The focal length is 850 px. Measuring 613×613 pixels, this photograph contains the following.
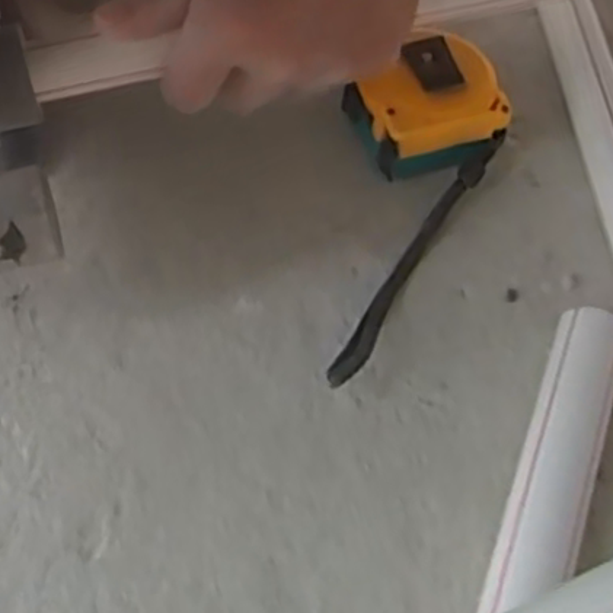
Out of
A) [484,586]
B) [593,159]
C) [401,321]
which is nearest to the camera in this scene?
[484,586]

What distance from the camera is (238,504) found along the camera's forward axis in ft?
1.07

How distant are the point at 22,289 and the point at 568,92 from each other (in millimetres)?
279

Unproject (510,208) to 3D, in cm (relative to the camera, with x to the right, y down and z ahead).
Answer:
(9.3, -4.6, 40.8)

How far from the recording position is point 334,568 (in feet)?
1.05

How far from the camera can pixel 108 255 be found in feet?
1.22

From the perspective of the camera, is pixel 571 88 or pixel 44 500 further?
pixel 571 88

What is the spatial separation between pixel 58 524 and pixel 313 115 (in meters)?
0.22

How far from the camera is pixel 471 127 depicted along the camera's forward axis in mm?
391

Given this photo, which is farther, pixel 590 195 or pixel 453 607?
pixel 590 195

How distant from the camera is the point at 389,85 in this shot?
0.38 metres

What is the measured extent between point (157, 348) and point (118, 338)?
0.02 meters

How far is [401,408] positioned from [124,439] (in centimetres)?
11.0

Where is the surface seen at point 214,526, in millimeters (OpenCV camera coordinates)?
(-35, 80, 321)

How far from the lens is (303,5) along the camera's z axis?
0.994ft

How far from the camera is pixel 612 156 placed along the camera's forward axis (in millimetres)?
402

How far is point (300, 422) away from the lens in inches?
13.51

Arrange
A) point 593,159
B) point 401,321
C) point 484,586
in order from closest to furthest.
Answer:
point 484,586, point 401,321, point 593,159

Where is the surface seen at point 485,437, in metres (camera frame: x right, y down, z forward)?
(0.067, 0.049, 0.349)

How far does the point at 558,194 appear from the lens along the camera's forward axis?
1.361 ft

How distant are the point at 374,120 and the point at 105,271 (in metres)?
0.14

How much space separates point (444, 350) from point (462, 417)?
0.03 metres
